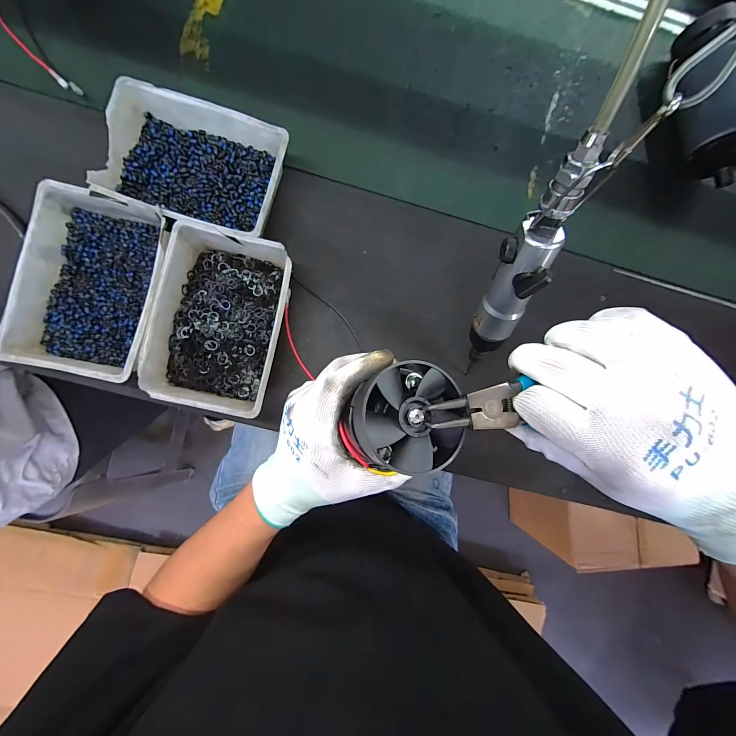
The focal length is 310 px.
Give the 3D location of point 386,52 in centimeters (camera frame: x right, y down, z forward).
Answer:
(2.8, -47.5, 47.3)

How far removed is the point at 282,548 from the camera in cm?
37.3

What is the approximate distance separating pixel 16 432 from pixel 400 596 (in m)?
0.617

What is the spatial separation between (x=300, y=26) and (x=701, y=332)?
758 millimetres

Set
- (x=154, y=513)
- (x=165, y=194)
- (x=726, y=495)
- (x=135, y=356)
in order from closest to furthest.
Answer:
1. (x=726, y=495)
2. (x=135, y=356)
3. (x=165, y=194)
4. (x=154, y=513)

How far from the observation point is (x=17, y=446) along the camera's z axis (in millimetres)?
485

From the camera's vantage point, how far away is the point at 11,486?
49.3 centimetres

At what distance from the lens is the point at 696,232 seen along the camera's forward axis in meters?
0.549

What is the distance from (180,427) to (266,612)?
84.4cm

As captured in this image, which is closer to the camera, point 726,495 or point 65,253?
point 726,495

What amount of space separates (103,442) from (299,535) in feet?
1.597

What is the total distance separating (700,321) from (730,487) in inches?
18.76

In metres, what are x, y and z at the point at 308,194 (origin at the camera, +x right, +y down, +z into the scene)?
(-0.081, -0.238, 0.429)

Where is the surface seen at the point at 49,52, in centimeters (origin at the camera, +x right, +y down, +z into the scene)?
(-42.4, -42.1, 41.8)

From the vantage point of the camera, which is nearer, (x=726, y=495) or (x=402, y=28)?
(x=726, y=495)

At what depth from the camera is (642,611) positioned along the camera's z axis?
3.259 feet

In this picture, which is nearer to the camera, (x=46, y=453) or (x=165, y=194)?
(x=165, y=194)

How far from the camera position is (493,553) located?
3.967 ft

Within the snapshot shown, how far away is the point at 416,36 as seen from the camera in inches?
18.73

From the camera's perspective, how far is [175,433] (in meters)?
0.971

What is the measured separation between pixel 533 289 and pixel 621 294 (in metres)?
0.332

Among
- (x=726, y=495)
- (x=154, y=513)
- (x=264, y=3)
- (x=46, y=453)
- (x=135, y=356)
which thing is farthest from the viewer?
(x=154, y=513)

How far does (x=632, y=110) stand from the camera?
50.3cm
